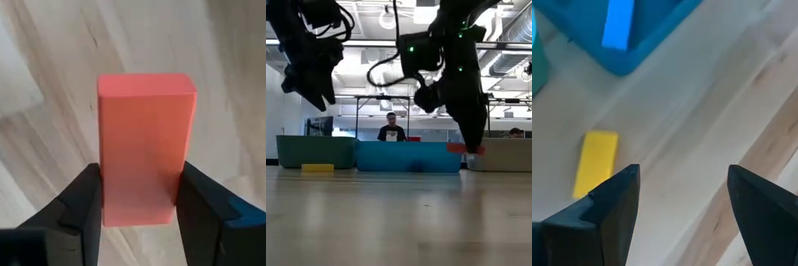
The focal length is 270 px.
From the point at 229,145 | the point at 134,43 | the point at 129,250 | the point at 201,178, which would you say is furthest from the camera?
the point at 129,250

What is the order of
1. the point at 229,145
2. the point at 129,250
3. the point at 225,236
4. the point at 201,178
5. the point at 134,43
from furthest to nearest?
the point at 129,250 > the point at 229,145 > the point at 134,43 > the point at 201,178 > the point at 225,236

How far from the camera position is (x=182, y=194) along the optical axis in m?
0.089

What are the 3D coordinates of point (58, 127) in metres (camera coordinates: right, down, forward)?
(-0.042, -0.003, 0.146)

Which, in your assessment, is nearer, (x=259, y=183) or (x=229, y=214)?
(x=229, y=214)

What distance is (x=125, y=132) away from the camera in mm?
78

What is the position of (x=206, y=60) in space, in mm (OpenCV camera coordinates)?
(36, -35, 133)

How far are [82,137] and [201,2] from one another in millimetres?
90

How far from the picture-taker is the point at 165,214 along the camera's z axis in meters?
0.101

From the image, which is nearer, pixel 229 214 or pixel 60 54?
pixel 229 214

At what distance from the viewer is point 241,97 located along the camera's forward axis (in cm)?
14.3

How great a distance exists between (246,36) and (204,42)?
0.020m

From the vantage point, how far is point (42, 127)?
0.477ft

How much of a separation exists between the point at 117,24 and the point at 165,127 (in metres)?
0.067

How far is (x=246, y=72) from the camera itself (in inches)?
5.38

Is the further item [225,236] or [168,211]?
[168,211]

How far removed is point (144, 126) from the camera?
0.078 m

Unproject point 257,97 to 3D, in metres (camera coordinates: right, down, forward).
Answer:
(0.064, -0.019, 0.143)

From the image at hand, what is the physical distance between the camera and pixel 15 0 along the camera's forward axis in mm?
114

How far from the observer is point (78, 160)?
156mm

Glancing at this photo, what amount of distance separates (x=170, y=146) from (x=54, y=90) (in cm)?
7.8

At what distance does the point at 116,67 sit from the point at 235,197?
83mm

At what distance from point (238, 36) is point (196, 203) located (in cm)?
8.9
